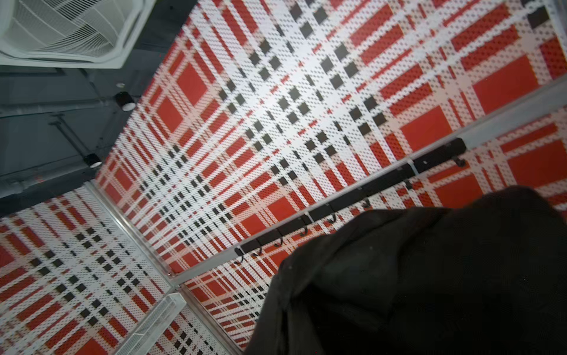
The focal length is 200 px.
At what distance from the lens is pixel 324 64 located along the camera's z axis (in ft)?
1.220

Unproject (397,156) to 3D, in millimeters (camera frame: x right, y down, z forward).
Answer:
(219, -31, 395)

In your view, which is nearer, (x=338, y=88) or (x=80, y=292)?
(x=338, y=88)

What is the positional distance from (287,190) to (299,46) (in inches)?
11.67

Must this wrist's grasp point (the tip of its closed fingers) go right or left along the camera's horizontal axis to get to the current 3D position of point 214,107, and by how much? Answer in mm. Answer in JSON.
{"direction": "left", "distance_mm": 173}

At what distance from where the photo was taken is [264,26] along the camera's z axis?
38.0 cm

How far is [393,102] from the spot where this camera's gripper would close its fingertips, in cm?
37.0

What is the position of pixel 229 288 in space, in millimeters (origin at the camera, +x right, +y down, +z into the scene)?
(-220, 416, 764)

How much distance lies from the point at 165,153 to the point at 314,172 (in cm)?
44.4

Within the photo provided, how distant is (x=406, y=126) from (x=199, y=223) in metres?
0.637

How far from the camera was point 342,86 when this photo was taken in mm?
376

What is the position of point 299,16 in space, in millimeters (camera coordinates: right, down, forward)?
(23, -264, 356)

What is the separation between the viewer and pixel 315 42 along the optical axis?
0.363 meters

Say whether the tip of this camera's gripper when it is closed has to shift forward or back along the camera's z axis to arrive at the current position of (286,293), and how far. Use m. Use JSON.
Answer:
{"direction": "back", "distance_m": 0.017}

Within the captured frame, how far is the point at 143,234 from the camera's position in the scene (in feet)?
2.611

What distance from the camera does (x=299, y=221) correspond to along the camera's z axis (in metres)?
0.486

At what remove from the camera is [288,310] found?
0.071m

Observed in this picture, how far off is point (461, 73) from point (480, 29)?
54mm

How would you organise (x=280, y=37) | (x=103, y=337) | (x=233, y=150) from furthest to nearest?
(x=103, y=337)
(x=233, y=150)
(x=280, y=37)

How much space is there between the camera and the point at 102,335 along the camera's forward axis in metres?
0.630

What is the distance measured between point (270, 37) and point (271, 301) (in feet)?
1.395

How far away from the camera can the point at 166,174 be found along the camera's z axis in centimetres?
61.8

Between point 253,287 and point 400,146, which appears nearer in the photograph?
point 400,146

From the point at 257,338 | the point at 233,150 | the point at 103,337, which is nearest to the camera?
the point at 257,338

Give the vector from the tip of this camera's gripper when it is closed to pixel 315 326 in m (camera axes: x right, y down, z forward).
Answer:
(0.011, 0.001, -0.023)

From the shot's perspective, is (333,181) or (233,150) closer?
(333,181)

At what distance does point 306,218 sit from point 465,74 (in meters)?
0.379
